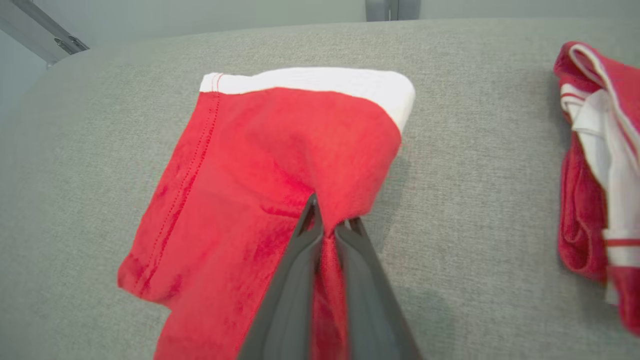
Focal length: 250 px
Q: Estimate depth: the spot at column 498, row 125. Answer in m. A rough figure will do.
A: 0.18 metres
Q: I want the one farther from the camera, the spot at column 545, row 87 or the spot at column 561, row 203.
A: the spot at column 545, row 87
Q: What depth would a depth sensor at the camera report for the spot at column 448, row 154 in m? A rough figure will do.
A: 0.17 metres
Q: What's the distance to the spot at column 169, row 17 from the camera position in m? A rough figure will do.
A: 0.63 metres
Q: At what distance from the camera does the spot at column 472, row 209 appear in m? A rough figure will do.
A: 0.16 metres
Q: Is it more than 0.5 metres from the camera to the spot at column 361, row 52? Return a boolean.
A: false
